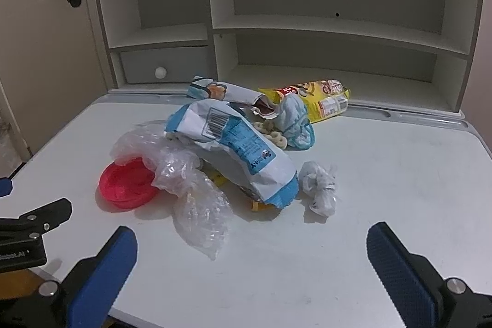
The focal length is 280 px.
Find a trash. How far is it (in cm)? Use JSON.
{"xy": [318, 184], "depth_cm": 30.0}
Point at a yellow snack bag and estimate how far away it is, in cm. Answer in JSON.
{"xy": [323, 97], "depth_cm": 44.5}
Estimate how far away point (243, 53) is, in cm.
64.6
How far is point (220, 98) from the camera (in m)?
0.351
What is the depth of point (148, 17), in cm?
63.0
